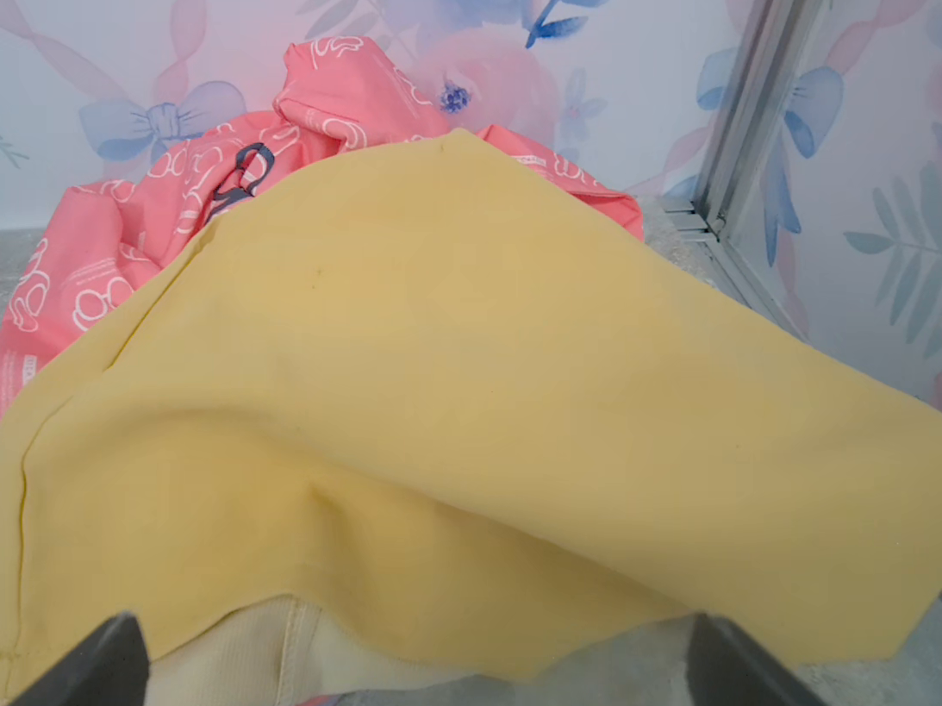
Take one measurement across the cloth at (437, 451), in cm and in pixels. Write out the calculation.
Actual size ≈ 22.2 cm
Opposite edges: (413, 143), (455, 669)
Apparent size = √((455 - 413)² + (669 - 143)²) = 528 px
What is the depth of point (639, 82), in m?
0.506
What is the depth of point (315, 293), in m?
0.270
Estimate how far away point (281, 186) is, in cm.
31.1
